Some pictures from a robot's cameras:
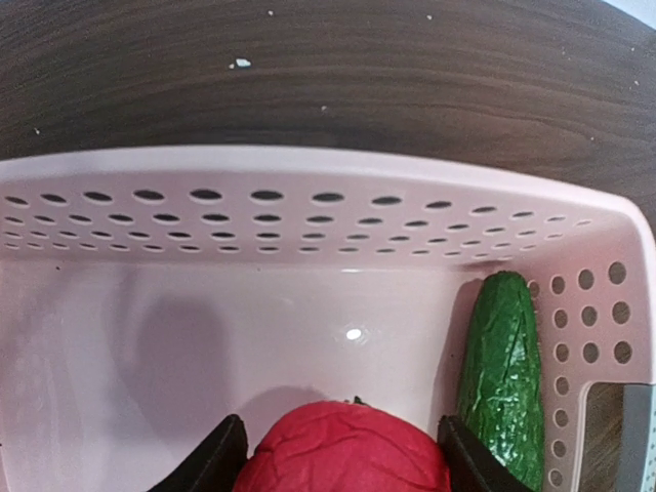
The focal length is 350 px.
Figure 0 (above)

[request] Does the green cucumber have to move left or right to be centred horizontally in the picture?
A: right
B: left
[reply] B
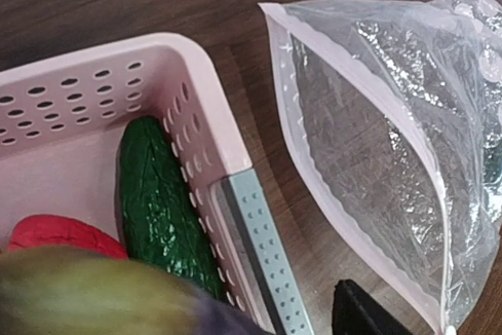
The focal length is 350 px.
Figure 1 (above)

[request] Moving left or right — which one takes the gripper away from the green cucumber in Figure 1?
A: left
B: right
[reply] B
